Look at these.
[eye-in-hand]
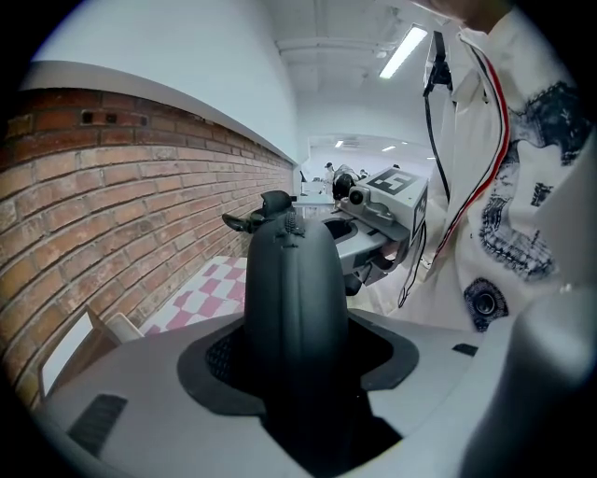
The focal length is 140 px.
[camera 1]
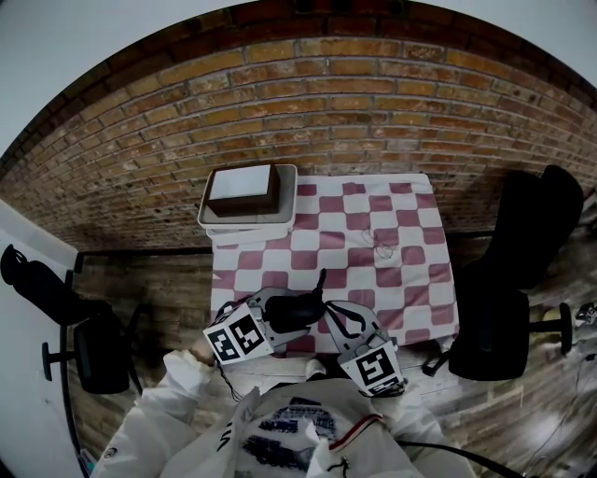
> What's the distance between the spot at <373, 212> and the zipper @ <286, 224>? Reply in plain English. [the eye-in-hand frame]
The distance from the spot at <373, 212> to the zipper @ <286, 224> is 10.9 centimetres.
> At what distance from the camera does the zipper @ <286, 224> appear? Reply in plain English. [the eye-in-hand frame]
In camera coordinates, the zipper @ <286, 224> has a depth of 9.6 centimetres.
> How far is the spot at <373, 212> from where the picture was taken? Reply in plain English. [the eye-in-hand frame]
The camera is separated from the spot at <373, 212> by 14.7 centimetres.
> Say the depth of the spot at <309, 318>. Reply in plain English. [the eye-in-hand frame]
From where the picture was taken, the spot at <309, 318> is about 7.2 centimetres away.
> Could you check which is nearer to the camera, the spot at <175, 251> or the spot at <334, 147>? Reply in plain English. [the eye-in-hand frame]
Of the spot at <175, 251> and the spot at <334, 147>, nearest the camera position is the spot at <175, 251>.
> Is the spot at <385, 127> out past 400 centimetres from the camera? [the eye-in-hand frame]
no
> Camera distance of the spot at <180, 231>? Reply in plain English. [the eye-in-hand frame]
From the lens, the spot at <180, 231> is about 46.6 centimetres away.
